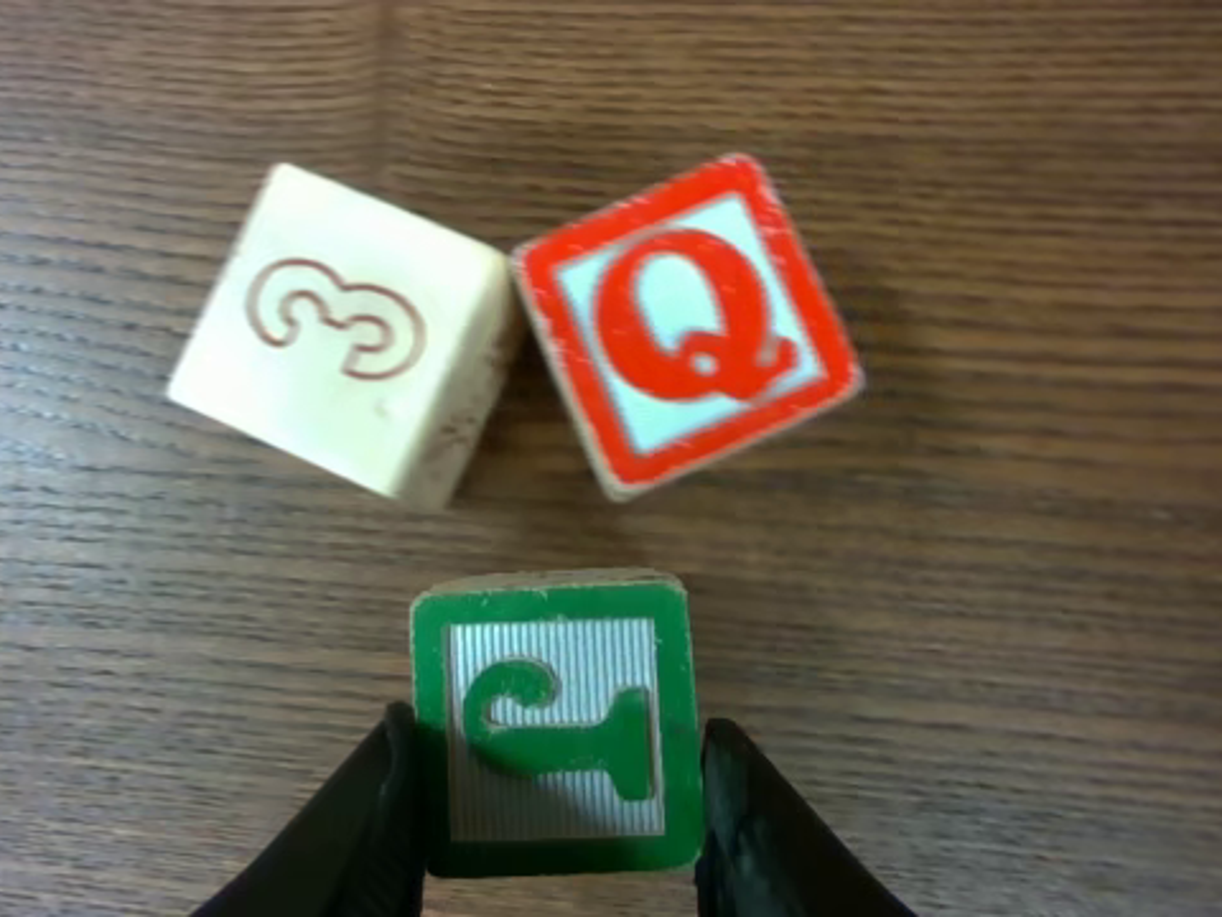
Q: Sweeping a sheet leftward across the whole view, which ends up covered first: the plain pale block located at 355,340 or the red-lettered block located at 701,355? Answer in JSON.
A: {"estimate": "the red-lettered block"}
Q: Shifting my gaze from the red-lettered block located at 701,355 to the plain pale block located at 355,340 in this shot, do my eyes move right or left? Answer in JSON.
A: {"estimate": "left"}
